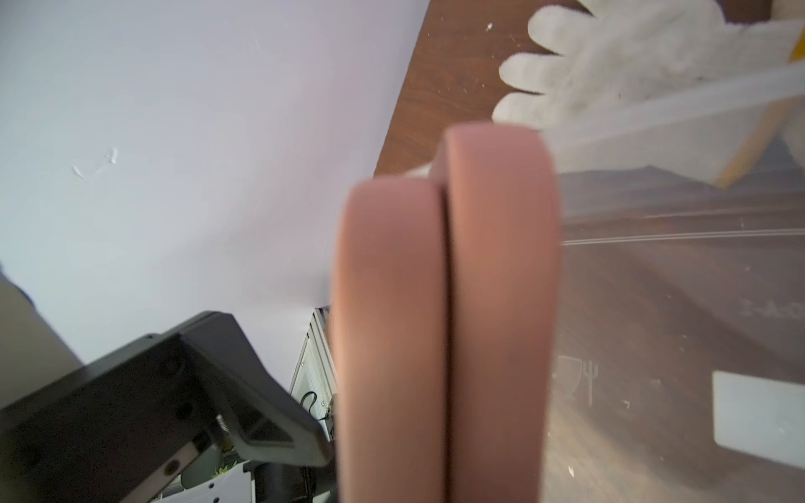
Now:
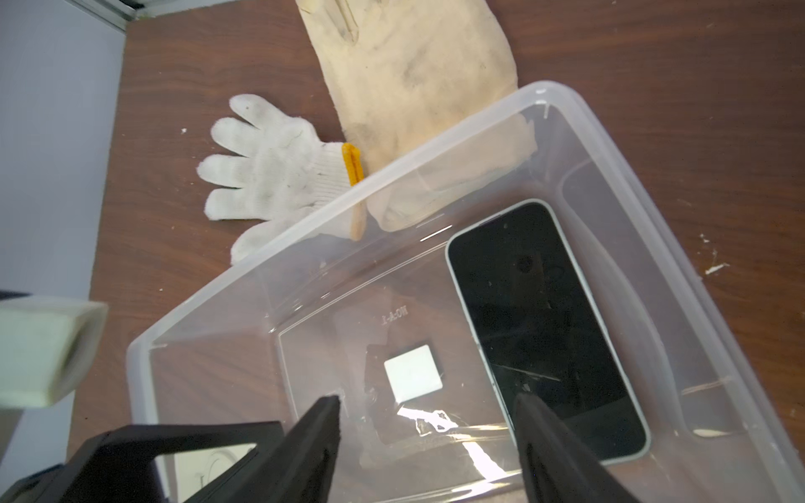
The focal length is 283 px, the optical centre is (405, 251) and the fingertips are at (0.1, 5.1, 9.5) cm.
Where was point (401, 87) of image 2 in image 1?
out of view
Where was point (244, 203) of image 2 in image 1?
[543, 112]
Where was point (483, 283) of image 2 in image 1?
out of view
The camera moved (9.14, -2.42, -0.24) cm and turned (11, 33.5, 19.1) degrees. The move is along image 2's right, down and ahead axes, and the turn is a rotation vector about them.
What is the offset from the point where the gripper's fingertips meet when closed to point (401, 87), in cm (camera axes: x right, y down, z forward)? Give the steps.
In image 1: out of view, so can't triangulate
Estimated depth ≈ 21.0 cm
Right of the camera ≈ -0.3 cm
Down from the camera ≈ -11.4 cm
From the fingertips = (right, down, depth) − fingertips = (-0.3, -11.4, 21.0) − (0.1, 5.1, 9.5) = (-0.4, -16.5, 11.5) cm
Would closing now pinch that exact spot? no
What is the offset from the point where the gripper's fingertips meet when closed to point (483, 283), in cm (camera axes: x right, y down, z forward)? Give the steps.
In image 1: out of view, so can't triangulate
Estimated depth ≈ 18.8 cm
Right of the camera = (x − centre x) × depth / focal length = (483 − 405) × 18.8 / 283 = 5.2 cm
Down from the camera = (y − centre y) × depth / focal length = (283 − 251) × 18.8 / 283 = 2.1 cm
From the fingertips = (right, down, depth) − fingertips = (5.2, 2.1, 18.8) − (0.1, 5.1, 9.5) = (5.1, -3.0, 9.3) cm
Would closing now pinch that exact spot? no
